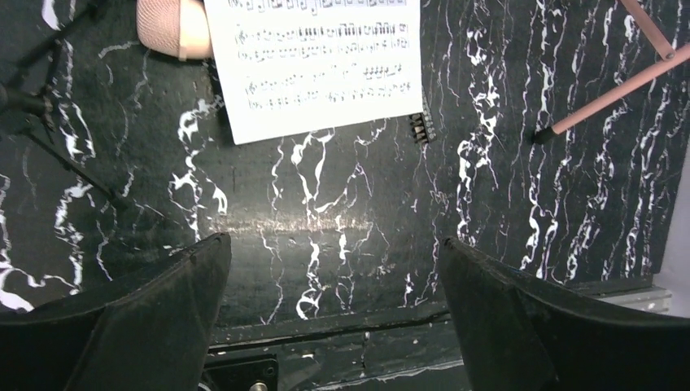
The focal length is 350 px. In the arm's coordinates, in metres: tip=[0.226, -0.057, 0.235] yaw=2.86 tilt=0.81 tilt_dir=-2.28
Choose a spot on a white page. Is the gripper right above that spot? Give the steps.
White page: at (320, 57)
Where the gripper would land: (246, 184)
Gap right in the picture ≈ 0.065 m
Gap up in the picture ≈ 0.119 m
Picture right, in the arm's axes = (cos(yaw), sin(yaw)) = (cos(2.86), sin(2.86)) = (-0.961, 0.278)
Picture up, in the arm's axes = (-sin(yaw), cos(yaw)) = (-0.278, -0.961)
Move = gap right · picture right + gap up · picture up = 0.065 · (-0.961, 0.278) + 0.119 · (-0.278, -0.961) = (-0.096, -0.096) m
Goal = tip + move = (0.226, -0.057) + (-0.096, -0.096) = (0.130, -0.153) m
Distance to move = √((-0.096)² + (-0.096)²) = 0.136 m
Lined up (within 0.02 m)? 0.136 ≥ 0.02, so no
